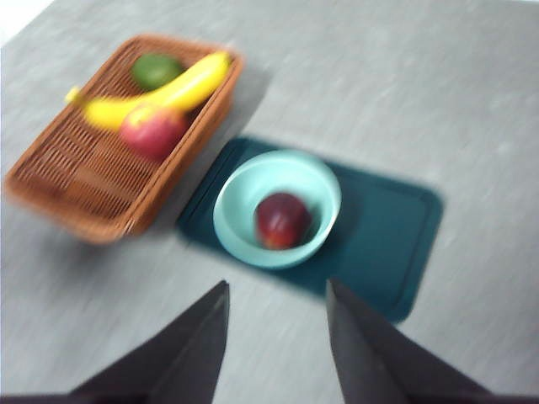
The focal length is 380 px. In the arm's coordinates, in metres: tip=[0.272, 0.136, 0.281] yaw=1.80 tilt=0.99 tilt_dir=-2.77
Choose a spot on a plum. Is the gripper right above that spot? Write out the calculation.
Plum: at (282, 219)
Spot straight below the gripper: (338, 401)
Gap right in the image ~ -0.035 m
Gap up in the image ~ 0.147 m
Image right, in the arm's axes = (cos(yaw), sin(yaw)) = (cos(1.80), sin(1.80)) = (-0.227, 0.974)
Image up, in the arm's axes = (-sin(yaw), cos(yaw)) = (-0.974, -0.227)
Move = gap right * image right + gap up * image up = -0.035 * (-0.227, 0.974) + 0.147 * (-0.974, -0.227) = (-0.135, -0.067) m
Goal = tip + move = (0.272, 0.136) + (-0.135, -0.067) = (0.137, 0.069) m
Distance to move = sqrt((-0.135)**2 + (-0.067)**2) = 0.151 m
Lined up (within 0.02 m)? 0.151 >= 0.02, so no
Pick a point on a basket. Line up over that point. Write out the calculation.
Basket: at (77, 189)
Spot straight below the gripper: (338, 401)
Gap right in the image ~ -0.306 m
Gap up in the image ~ 0.240 m
Image right, in the arm's axes = (cos(yaw), sin(yaw)) = (cos(1.80), sin(1.80)) = (-0.227, 0.974)
Image up, in the arm's axes = (-sin(yaw), cos(yaw)) = (-0.974, -0.227)
Move = gap right * image right + gap up * image up = -0.306 * (-0.227, 0.974) + 0.240 * (-0.974, -0.227) = (-0.164, -0.353) m
Goal = tip + move = (0.272, 0.136) + (-0.164, -0.353) = (0.108, -0.217) m
Distance to move = sqrt((-0.164)**2 + (-0.353)**2) = 0.389 m
Lined up before the move (within 0.02 m)? 0.389 >= 0.02, so no
